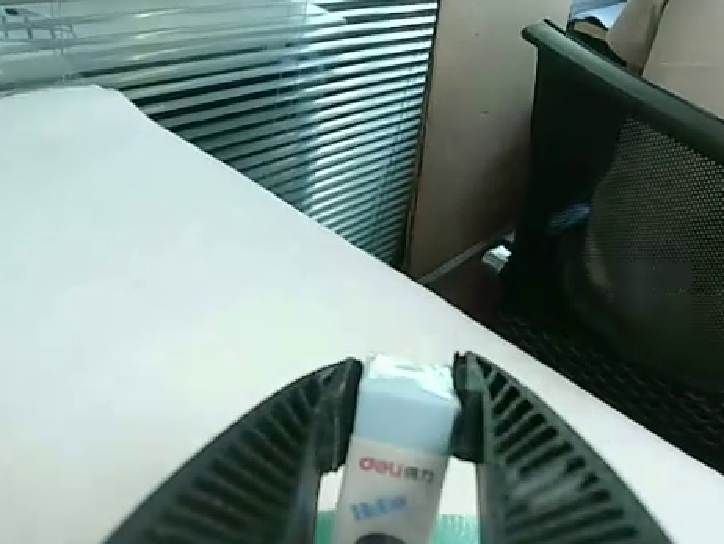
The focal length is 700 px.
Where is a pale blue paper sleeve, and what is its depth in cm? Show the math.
Pixel: (392, 508)
Edge pixels: (339, 495), (437, 513)
Apparent size = √((437 - 339)² + (513 - 495)²) = 100 px
True size ≈ 1.8 cm
Depth = focal length · true size / apparent size = 700 · 1.8 / 100 = 12.6 cm
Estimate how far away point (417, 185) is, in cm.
129.2
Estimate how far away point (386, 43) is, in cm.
112.8
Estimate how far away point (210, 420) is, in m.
0.424
